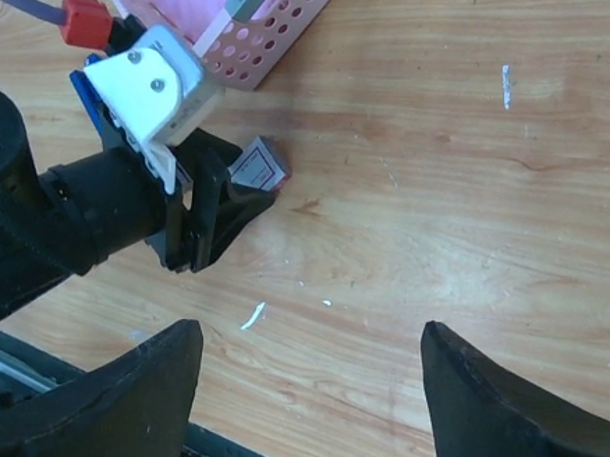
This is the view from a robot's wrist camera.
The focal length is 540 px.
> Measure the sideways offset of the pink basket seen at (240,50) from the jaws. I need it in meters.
left: 0.057 meters
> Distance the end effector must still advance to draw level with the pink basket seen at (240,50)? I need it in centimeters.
approximately 26.6 centimeters
